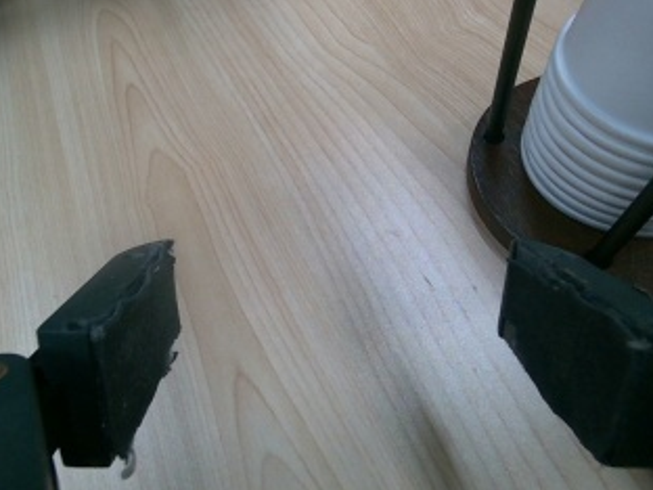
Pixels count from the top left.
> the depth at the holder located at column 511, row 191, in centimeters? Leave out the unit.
18.1
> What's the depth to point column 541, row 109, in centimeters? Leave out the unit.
16.4
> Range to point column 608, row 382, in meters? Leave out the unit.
0.068
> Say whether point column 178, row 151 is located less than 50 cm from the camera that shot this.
yep
